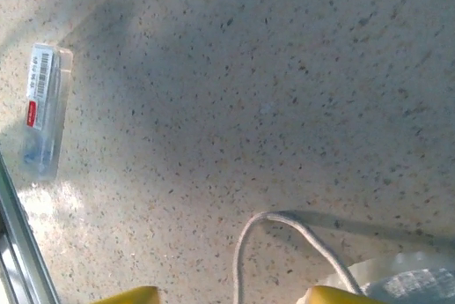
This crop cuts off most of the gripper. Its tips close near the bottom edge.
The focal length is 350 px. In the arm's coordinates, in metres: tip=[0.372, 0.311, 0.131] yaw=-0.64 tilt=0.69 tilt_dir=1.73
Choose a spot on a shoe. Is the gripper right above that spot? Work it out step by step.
Shoe: pixel (426, 291)
Going straight down, the gripper lands at: (338, 236)
Offset right in the image ≈ 0.044 m
Offset up in the image ≈ -0.014 m
Image right, in the arm's axes = (cos(yaw), sin(yaw)) = (cos(-0.64), sin(-0.64)) = (0.802, -0.597)
Image up, in the arm's axes = (-sin(yaw), cos(yaw)) = (0.597, 0.802)
Move = offset right · image right + offset up · image up = 0.044 · (0.802, -0.597) + (-0.014) · (0.597, 0.802) = (0.027, -0.037) m
Goal = tip + move = (0.372, 0.311) + (0.027, -0.037) = (0.399, 0.274) m
Distance to move = √(0.027² + (-0.037)²) = 0.046 m
Lined up (within 0.02 m)? 0.046 ≥ 0.02, so no
